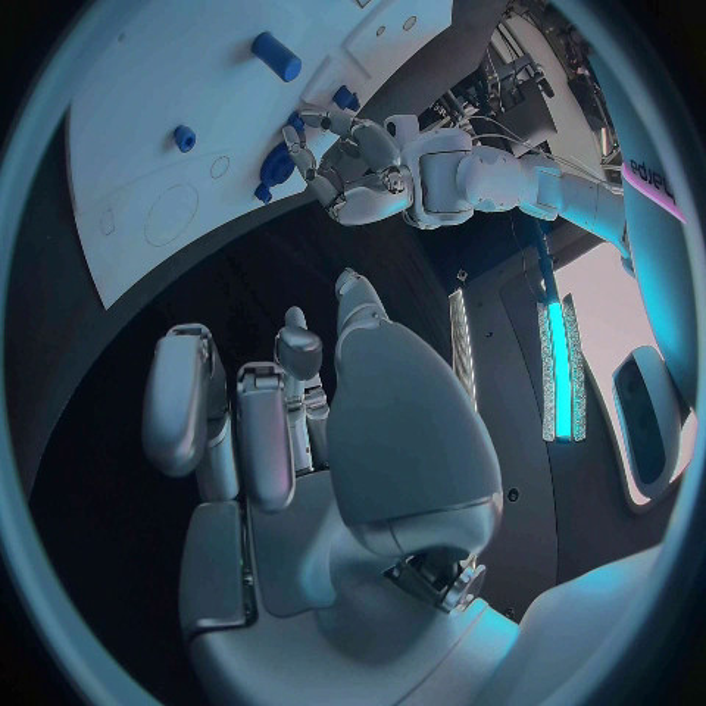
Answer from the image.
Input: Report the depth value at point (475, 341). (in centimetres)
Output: Roughly 224.9 cm.
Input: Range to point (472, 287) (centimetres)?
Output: Roughly 276.5 cm.
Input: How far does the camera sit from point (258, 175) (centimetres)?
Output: Roughly 21.4 cm.
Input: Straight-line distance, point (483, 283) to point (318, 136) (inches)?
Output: Roughly 130.3 in.
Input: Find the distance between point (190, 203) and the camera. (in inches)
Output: Roughly 5.9 in.
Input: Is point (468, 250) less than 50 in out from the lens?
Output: No.
